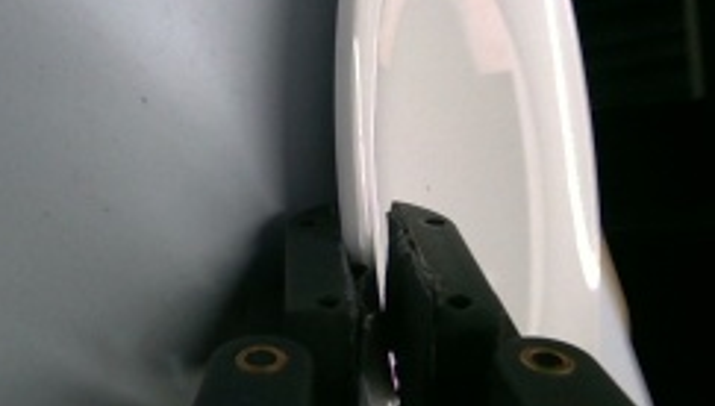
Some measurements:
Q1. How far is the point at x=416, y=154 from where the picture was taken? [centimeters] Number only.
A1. 16.5

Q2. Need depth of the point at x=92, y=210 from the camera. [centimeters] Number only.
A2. 7.9

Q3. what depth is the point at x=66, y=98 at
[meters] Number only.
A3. 0.077

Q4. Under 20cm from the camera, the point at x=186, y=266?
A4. yes

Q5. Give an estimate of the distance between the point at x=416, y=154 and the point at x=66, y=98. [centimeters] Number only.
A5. 10.1

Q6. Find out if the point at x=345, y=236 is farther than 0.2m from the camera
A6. no

